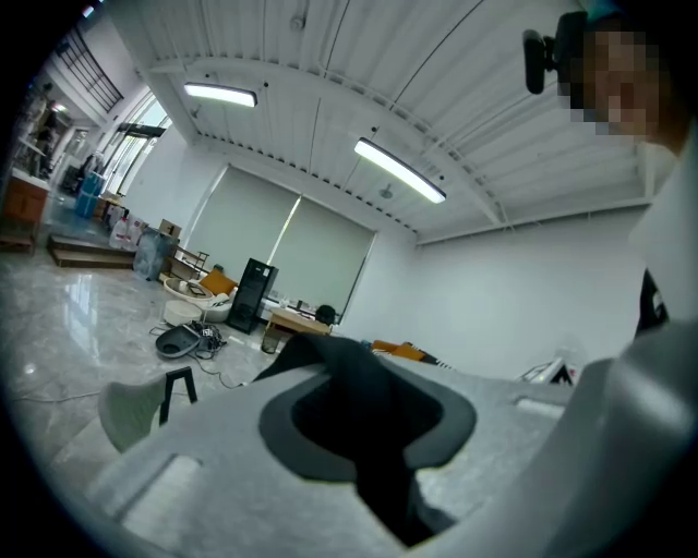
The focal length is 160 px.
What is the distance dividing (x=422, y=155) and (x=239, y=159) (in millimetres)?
3361

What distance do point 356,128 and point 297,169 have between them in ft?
5.563

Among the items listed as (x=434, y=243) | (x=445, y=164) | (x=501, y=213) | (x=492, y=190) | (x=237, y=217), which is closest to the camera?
(x=445, y=164)

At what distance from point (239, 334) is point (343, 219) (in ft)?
9.101

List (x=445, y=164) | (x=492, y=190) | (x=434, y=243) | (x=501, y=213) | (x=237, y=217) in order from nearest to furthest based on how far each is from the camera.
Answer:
(x=445, y=164) < (x=492, y=190) < (x=501, y=213) < (x=237, y=217) < (x=434, y=243)

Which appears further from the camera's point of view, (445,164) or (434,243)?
(434,243)

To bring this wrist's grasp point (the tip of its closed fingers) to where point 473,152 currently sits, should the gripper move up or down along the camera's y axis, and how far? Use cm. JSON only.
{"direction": "up", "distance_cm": 136.5}

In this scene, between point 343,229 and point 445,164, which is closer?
point 445,164

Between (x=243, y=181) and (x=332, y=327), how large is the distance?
345.7 cm

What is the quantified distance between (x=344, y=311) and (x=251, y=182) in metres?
3.261

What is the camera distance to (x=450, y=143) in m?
1.300

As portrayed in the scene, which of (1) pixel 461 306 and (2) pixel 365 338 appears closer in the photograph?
(1) pixel 461 306

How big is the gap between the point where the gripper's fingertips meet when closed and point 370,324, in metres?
3.422

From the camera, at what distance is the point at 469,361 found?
5.795ft

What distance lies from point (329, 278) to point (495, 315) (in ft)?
9.286

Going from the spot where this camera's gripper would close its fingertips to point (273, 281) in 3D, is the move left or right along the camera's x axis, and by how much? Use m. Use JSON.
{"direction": "left", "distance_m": 1.339}

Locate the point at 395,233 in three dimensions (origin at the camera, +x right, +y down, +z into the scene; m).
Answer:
(0.827, -0.958, 3.531)

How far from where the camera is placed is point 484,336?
1.729 m

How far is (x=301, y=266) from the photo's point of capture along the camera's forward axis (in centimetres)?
309.9

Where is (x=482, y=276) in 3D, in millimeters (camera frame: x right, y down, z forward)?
(1807, -9, 2063)

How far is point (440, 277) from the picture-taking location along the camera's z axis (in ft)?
9.220

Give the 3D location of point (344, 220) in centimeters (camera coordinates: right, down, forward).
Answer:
(-28.9, -118.0, 333.2)

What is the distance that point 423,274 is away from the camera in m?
3.227

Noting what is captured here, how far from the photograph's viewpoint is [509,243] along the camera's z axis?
1776mm

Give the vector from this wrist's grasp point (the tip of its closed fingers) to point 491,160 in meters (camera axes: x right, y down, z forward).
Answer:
(1.402, -1.287, 1.125)

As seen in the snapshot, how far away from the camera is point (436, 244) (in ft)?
10.469

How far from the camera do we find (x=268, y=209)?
9.321 feet
